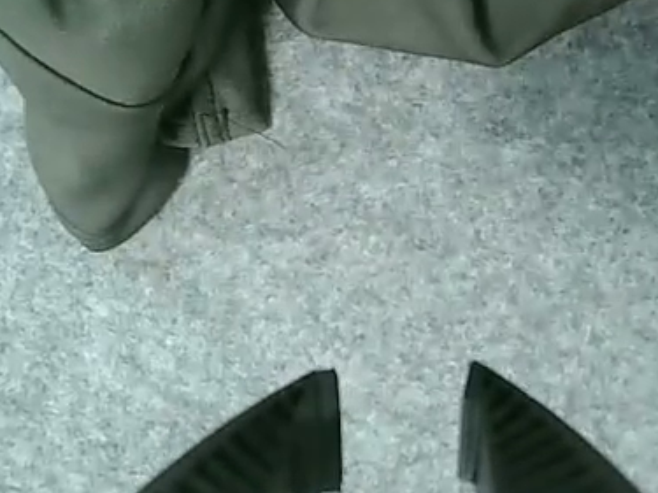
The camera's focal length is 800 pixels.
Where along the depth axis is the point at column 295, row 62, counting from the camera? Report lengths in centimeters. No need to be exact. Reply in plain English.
I'd say 20 cm.
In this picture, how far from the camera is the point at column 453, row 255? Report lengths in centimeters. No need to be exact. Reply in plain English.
Looks like 21 cm.
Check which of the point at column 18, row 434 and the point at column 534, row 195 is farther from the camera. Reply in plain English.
It would be the point at column 18, row 434.
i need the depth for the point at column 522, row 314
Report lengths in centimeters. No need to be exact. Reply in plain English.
21 cm or so.
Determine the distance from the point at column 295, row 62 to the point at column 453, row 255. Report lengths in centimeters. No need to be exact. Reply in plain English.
Roughly 7 cm in a straight line.
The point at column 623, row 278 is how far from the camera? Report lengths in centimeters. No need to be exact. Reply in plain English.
Somewhere near 21 cm.
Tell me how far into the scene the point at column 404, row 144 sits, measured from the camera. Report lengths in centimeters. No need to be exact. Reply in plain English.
Approximately 20 cm.
